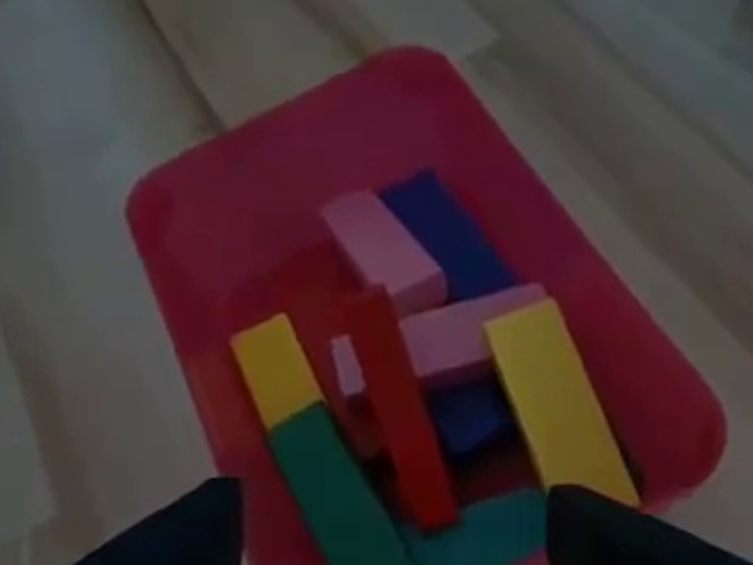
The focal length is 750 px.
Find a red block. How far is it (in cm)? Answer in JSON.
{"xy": [368, 311], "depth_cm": 22.4}
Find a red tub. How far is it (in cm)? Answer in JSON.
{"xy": [237, 251], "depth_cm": 30.6}
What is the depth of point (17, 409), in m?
0.324
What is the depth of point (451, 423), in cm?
25.2
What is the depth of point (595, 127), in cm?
31.6
